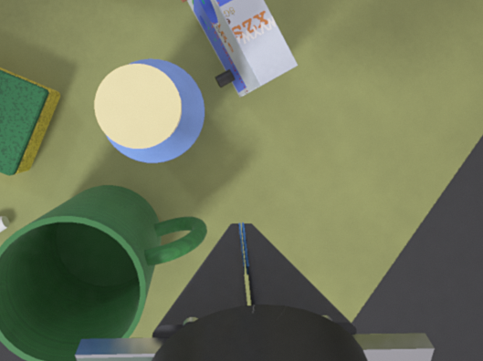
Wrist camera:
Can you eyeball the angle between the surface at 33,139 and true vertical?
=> around 1°
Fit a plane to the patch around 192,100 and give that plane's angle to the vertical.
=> around 21°
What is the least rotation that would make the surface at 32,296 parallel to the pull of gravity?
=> around 0°
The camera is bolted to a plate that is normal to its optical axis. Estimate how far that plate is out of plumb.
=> around 78°
